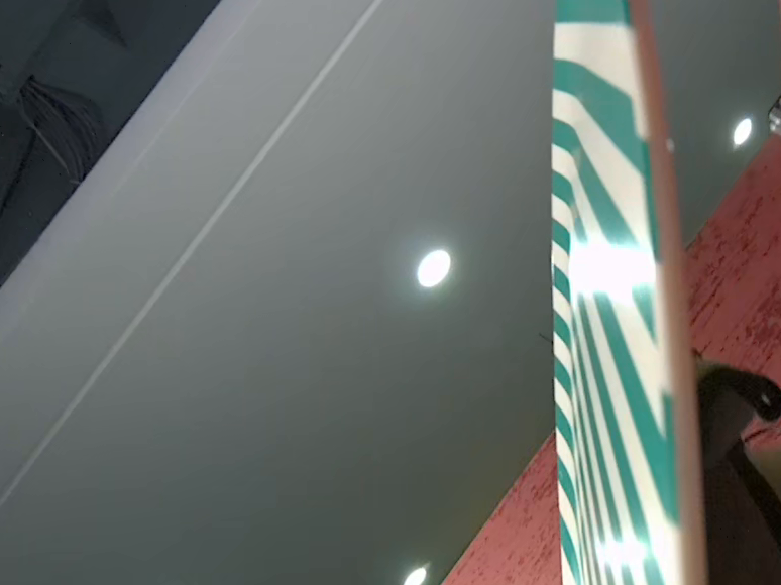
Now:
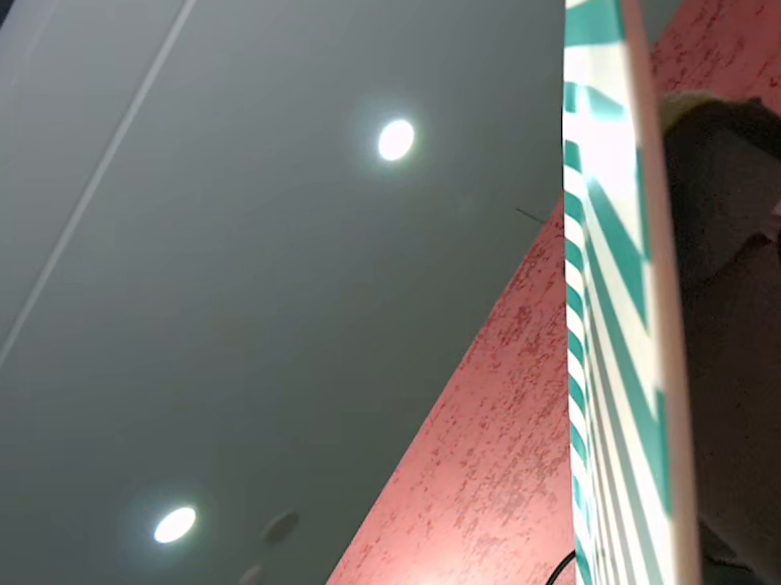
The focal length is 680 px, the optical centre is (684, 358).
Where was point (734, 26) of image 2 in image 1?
[770, 224]
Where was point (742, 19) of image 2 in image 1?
[777, 218]
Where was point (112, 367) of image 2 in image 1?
[134, 472]
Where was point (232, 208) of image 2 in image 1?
[274, 326]
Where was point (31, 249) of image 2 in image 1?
[82, 358]
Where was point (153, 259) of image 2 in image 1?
[192, 371]
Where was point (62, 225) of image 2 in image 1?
[115, 337]
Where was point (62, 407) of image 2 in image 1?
[78, 510]
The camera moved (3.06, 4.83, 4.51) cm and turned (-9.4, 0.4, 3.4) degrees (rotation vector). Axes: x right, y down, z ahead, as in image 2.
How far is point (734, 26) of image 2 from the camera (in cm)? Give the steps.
Match in image 1: (770, 224)
Lens distortion: small, but non-square pixels can throw off triangulation
Depth ≈ 75.5 cm
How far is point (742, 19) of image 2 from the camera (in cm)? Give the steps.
Match in image 1: (777, 218)
Lens distortion: small, but non-square pixels can throw off triangulation
Depth ≈ 75.4 cm
